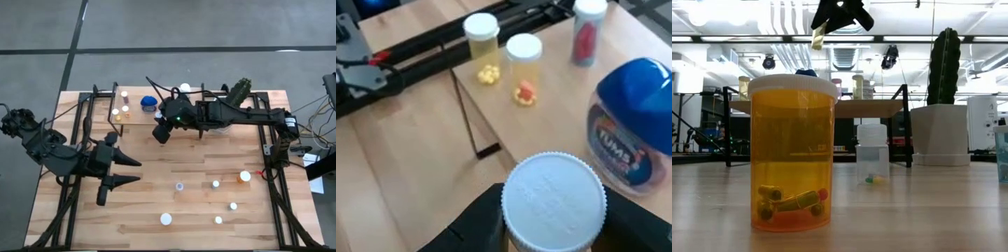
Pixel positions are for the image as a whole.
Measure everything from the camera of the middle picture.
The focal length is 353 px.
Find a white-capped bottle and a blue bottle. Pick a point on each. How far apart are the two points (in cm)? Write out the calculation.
White-capped bottle: pixel (555, 201), depth: about 9.0 cm
Blue bottle: pixel (646, 136), depth: about 20.1 cm
Gap in the image plane: about 6.5 cm
Depth gap = 20.1 - 9.0 = 11.1 cm
Straight-line distance = sqrt(gap in the image plane^2 + depth gap^2) = sqrt(6.5^2 + 11.1^2) = 12.9 cm
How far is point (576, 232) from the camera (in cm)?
8.7
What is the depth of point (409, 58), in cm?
54.1
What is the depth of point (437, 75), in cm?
53.3
